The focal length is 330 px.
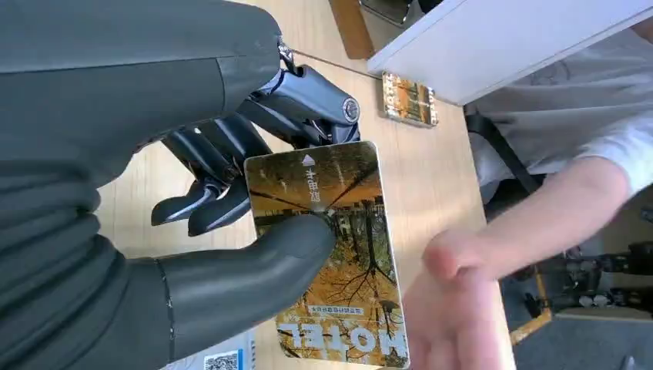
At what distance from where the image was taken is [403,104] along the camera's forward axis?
402 millimetres

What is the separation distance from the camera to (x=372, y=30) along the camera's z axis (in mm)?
417

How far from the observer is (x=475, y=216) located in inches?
18.74

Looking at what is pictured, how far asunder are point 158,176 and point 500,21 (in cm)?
35.5

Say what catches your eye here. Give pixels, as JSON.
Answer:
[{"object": "card", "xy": [331, 247]}]

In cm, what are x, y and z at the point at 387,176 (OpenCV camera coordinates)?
(6.3, -1.2, 37.7)

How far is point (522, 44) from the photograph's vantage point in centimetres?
37.5

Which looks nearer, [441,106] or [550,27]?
[550,27]

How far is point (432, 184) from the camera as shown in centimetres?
42.7

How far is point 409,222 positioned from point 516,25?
24.0cm

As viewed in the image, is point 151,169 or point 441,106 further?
point 441,106

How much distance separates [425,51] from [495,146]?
1.266ft

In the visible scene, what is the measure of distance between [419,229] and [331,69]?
0.210 metres

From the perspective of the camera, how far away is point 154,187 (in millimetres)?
230

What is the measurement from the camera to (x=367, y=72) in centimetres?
39.7

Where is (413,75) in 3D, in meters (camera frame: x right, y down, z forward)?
(0.102, -0.141, 0.415)

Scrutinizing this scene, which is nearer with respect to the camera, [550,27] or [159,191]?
[159,191]

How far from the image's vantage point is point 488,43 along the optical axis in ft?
1.210
